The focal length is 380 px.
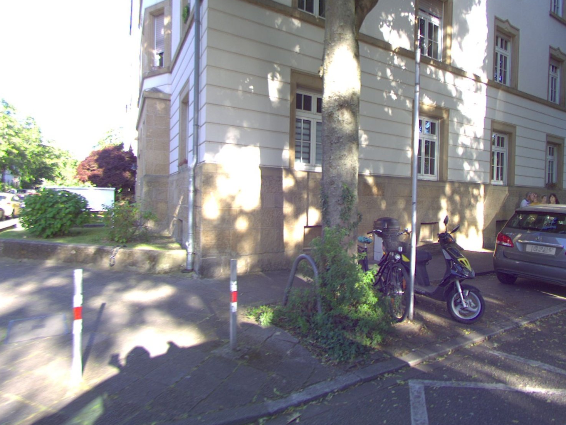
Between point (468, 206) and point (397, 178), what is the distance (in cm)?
318

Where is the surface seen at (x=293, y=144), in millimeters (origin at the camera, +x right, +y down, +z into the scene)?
(206, -1342, 7787)

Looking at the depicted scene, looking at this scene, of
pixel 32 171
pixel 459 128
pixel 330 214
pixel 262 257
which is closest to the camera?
pixel 330 214

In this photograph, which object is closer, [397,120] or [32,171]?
[397,120]

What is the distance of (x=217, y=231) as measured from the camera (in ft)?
22.7

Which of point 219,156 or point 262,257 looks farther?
point 262,257

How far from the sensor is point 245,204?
23.7 feet

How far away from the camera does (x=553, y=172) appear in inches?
574

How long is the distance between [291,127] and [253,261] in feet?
8.75

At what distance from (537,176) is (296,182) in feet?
34.5

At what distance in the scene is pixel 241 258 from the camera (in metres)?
7.22

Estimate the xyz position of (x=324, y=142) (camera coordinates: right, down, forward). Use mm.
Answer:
(532, -856, 4833)

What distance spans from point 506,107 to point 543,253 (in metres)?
7.45

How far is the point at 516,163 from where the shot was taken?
12.6 meters

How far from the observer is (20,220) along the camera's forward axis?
992 centimetres

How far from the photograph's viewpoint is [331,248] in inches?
171

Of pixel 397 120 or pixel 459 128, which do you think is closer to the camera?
pixel 397 120

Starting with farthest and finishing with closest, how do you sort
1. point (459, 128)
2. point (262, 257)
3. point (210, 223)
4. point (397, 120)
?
point (459, 128) → point (397, 120) → point (262, 257) → point (210, 223)

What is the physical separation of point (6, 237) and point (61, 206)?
1.56 metres

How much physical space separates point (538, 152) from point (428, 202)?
6.49 m

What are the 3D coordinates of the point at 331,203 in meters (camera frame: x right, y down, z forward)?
(0.61, -0.12, 4.80)

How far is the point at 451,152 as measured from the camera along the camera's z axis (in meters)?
10.7

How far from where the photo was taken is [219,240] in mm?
6964
